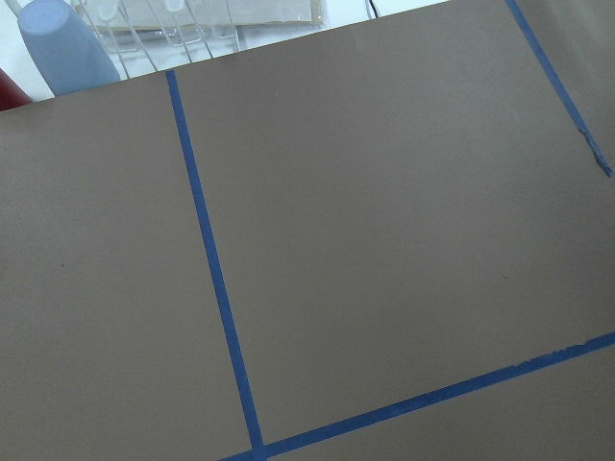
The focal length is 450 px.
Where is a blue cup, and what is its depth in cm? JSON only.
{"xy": [67, 53], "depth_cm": 46.6}
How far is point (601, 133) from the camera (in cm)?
46.6
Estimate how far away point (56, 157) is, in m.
0.461
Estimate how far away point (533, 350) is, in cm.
39.8
